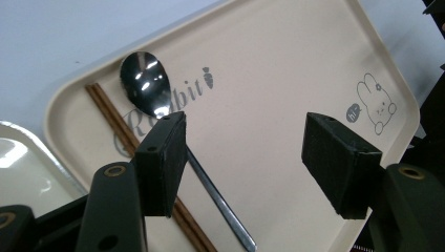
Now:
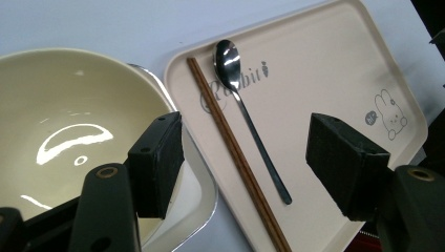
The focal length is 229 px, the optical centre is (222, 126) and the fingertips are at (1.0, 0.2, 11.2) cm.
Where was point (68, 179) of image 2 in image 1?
out of view
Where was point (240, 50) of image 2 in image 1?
[167, 60]
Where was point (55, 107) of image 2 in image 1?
out of view
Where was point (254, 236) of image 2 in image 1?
out of view
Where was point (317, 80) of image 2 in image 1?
[283, 78]
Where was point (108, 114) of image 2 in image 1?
out of view
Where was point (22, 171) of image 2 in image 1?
out of view
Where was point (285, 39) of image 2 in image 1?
[235, 30]
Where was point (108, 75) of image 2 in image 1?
out of view
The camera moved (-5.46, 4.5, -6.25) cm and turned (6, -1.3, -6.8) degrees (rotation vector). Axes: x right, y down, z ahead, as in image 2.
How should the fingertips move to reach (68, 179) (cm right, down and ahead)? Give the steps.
In image 1: out of view, so can't triangulate
Depth by eye ≈ 16.3 cm
Right of the camera = (x - centre x) × depth / focal length = (68 - 222) × 16.3 / 229 = -11.0 cm
Down from the camera = (y - centre y) × depth / focal length = (179 - 126) × 16.3 / 229 = 3.8 cm
From the fingertips = (right, down, depth) - fingertips = (-11.0, 3.8, 16.3) - (1.0, 0.2, 11.2) = (-12.0, 3.6, 5.1) cm
Between the fingers? no
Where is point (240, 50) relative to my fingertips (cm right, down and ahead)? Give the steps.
In image 1: (167, 60)
Lens distortion: small
Without the rotation = (167, 60) rotated by (-6, 1.3, 6.8) degrees = (180, 80)
Parallax in x = 180 - 240 = -60 px
Pixels from centre = 180 - 222 = -42 px
Depth = (focal length × move right - pixels from centre × move ahead) / parallax = (229 × (-5.46) - (-42) × (-6.25)) / (-60) = (-1250.34 - 262.5) / (-60) = -1512.84 / (-60) = 25.2 cm
Right of the camera = (x - centre x) × depth / focal length = (240 - 222) × 25.2 / 229 = 2.0 cm
Down from the camera = (y - centre y) × depth / focal length = (50 - 126) × 25.2 / 229 = -8.4 cm
From the fingertips = (right, down, depth) - fingertips = (2.0, -8.4, 25.2) - (1.0, 0.2, 11.2) = (1.0, -8.6, 14.0) cm
Between the fingers? no
